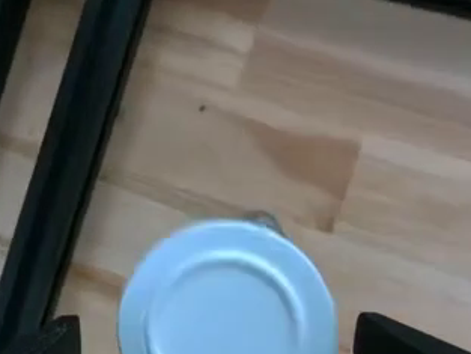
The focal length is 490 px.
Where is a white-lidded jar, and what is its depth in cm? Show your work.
Pixel: (226, 330)
Opposite edges: (118, 326), (337, 326)
Span in the image = 337 - 118 = 219 px
Real span ≈ 4.4 cm
Depth = focal length * real span / span in the image = 490 * 4.4 / 219 = 9.8 cm
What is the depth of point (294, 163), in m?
0.199
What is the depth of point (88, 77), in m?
0.194
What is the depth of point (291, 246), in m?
0.096
